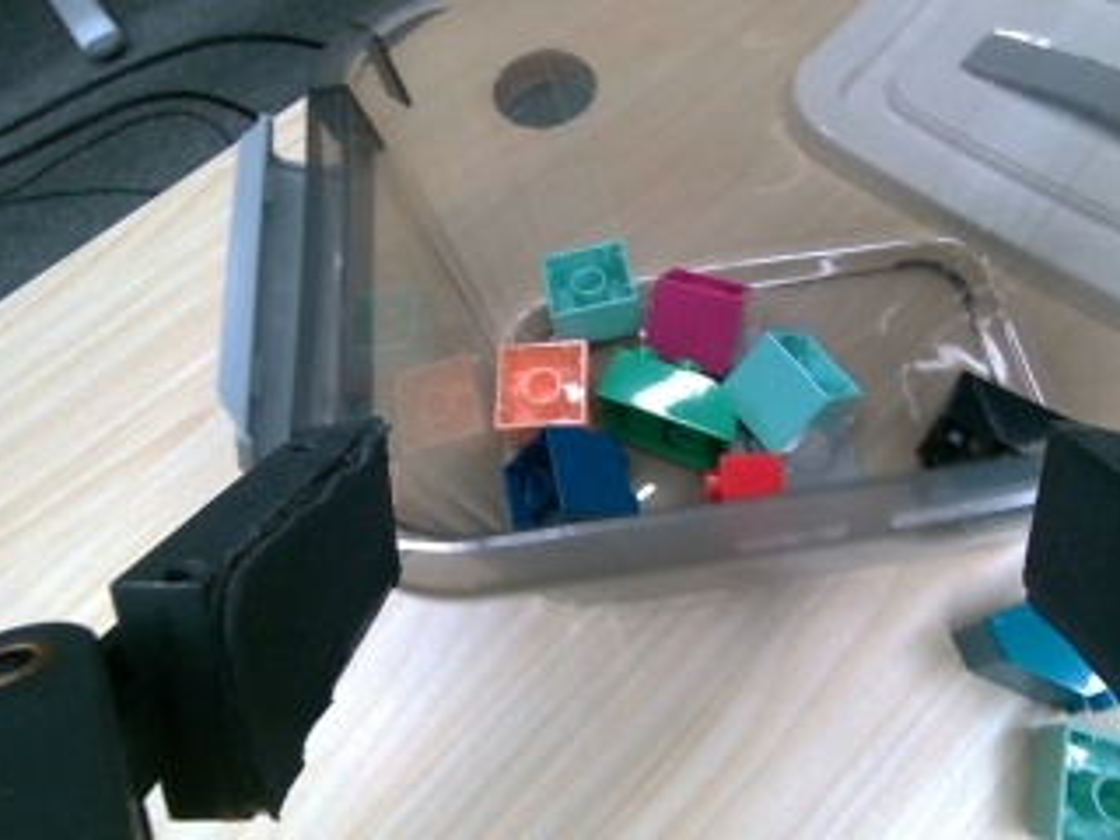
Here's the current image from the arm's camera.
### left or right: which way should the small red brick at [747, 477] move to be centred horizontally in the shot?
Left

### With the orange brick at [540, 383] as the goal, is the required motion of the light teal brick at [792, 390] to the left or to the right in the image?
Left

### Relative to the photo, should the magenta brick at [698, 320] be pushed down or up so it arrives at the dark blue brick at [572, 477]?
Down

### Along the camera's axes, how far is it from the magenta brick at [698, 320] to the small red brick at [747, 477] in each of left/right, up/down and forward/back?
Right 1.3 centimeters / down 5.2 centimeters / back 2.7 centimeters

